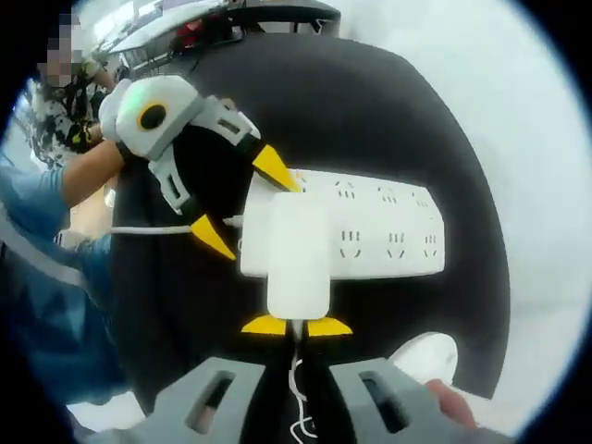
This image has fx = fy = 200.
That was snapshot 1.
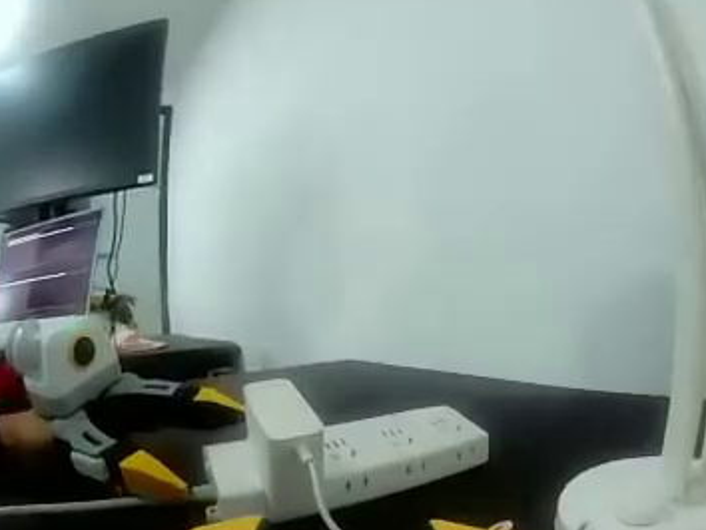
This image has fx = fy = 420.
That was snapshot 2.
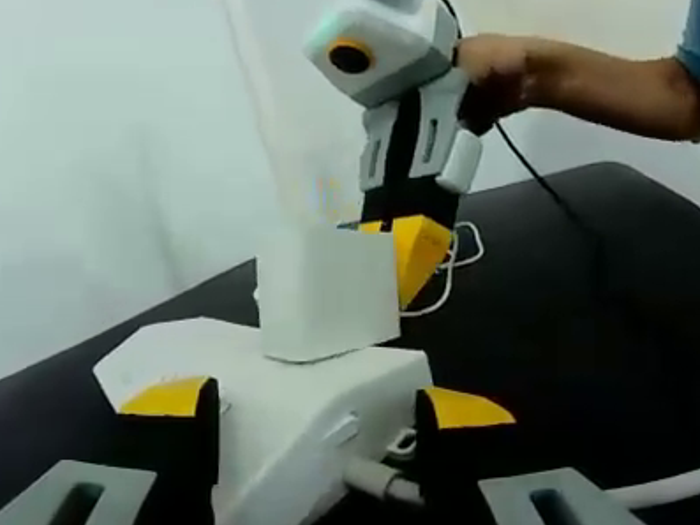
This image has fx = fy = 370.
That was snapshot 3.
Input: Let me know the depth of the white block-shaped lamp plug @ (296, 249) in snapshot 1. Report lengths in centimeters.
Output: The white block-shaped lamp plug @ (296, 249) in snapshot 1 sits about 9.6 cm away.
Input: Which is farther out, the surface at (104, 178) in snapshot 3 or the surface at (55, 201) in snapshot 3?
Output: The surface at (104, 178) in snapshot 3 lies farther out.
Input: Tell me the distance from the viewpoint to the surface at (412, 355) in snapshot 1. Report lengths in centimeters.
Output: The surface at (412, 355) in snapshot 1 sits about 15.1 cm away.
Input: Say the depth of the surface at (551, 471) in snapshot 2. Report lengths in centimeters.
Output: I'd estimate 25.0 cm.
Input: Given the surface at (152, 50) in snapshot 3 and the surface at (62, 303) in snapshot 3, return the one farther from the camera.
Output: That would be the surface at (152, 50) in snapshot 3.
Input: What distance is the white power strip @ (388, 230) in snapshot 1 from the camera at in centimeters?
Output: It's about 16.3 cm away.
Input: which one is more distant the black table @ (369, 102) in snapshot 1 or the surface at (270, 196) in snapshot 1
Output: The black table @ (369, 102) in snapshot 1, I'd say.
